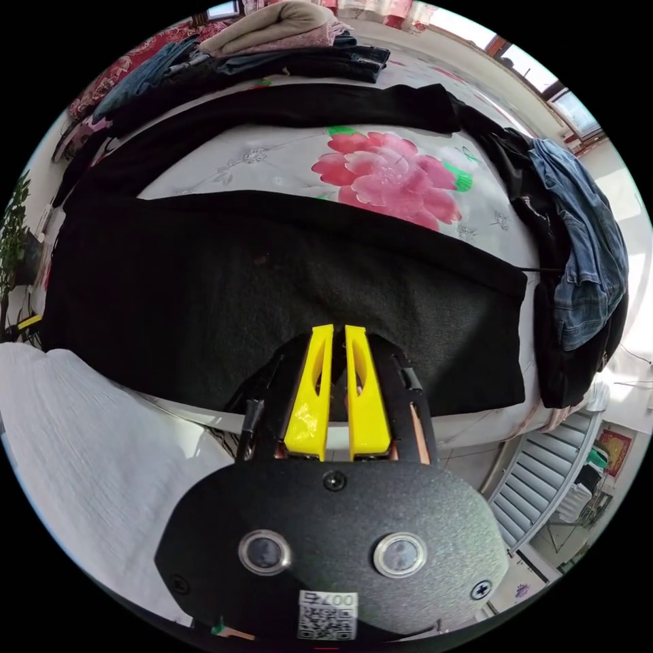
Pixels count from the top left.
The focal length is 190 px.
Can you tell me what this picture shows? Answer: A gripper with yellow fingers faces black clothing laid out on a white floral bed cover, with jeans and other folded fabrics around the edges.
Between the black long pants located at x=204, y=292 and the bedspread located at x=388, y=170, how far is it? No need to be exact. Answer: 246 mm
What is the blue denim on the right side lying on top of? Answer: Black clothing
